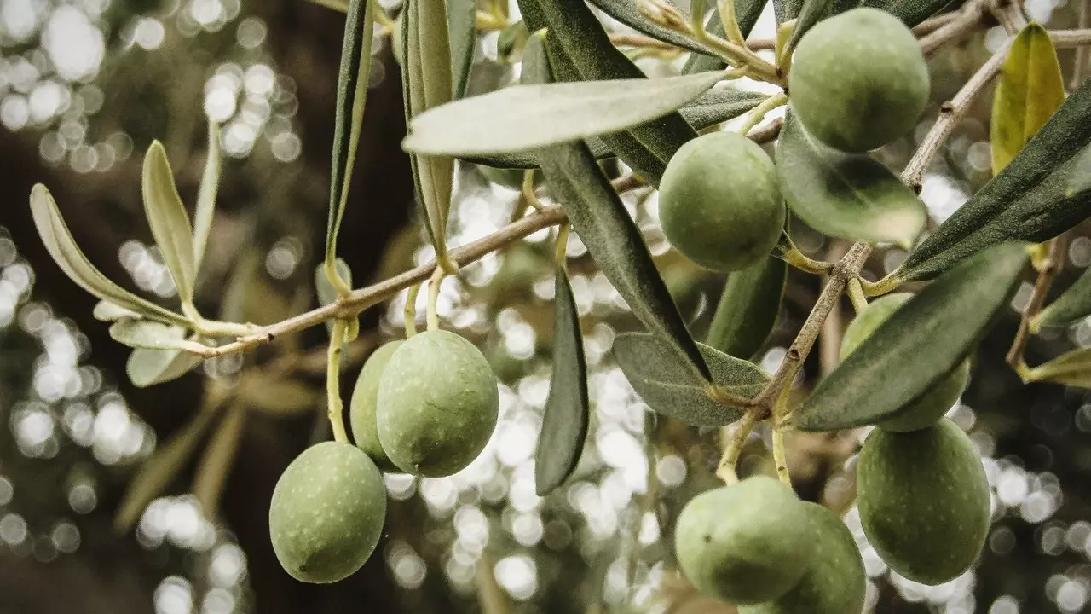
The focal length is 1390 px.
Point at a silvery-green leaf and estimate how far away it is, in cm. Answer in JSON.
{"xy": [549, 113], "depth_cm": 18.3}
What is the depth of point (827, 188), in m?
0.198
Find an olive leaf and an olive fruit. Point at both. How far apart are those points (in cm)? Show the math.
Olive leaf: at (611, 230), depth ≈ 20.0 cm
Olive fruit: at (924, 501), depth ≈ 20.3 cm
Gap in the image plane ≈ 6.0 cm
Depth gap = 20.3 − 20.0 = 0.3 cm
Distance = √(gap in the image plane² + depth gap²) = √(6.0² + 0.3²) = 6.0 cm
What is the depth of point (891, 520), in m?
0.206
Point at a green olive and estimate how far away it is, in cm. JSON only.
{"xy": [859, 80], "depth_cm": 18.5}
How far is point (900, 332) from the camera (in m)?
0.185
